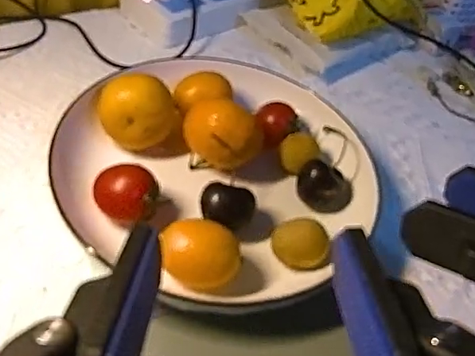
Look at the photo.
**If the photo were rotated 360 degrees, which side would the white plate @ [80, 153] end up on, left or right? Answer in JSON.**
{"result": "left"}

**Would a small pan to the left move the white plate @ [80, 153] closer to the edge of the picture? Answer in JSON.**
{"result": "no"}

